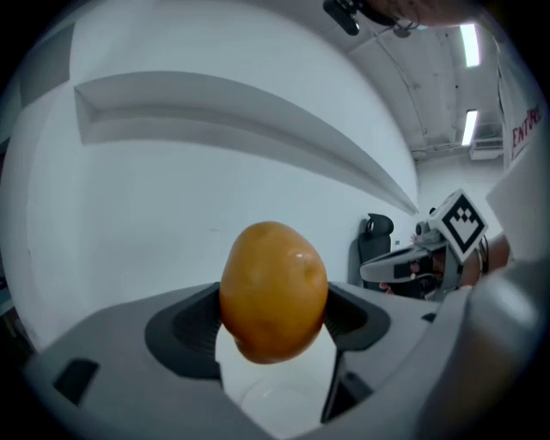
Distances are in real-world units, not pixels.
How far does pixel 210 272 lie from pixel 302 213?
1.428 feet

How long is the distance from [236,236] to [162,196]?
0.27 m

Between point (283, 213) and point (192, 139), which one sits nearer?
point (192, 139)

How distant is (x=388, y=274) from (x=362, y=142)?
2.443 ft

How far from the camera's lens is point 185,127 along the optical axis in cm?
33.2

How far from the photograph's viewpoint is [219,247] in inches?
16.22

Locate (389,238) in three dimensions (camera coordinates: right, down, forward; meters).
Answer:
(0.966, 0.153, 0.874)

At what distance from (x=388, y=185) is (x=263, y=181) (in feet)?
4.37

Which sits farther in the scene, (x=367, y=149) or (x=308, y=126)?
(x=367, y=149)

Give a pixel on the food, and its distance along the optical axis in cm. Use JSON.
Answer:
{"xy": [273, 291], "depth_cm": 5.5}

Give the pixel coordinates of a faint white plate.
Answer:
(275,405)

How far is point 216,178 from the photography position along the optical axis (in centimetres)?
39.7

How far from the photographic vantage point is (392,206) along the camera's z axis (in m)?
1.25

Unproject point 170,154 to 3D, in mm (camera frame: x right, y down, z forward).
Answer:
(-331, -211, 322)

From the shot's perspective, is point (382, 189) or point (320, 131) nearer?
point (320, 131)

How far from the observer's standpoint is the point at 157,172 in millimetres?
309

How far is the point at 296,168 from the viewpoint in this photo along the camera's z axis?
1.792 feet

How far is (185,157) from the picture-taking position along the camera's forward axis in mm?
345

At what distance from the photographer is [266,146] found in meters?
0.48
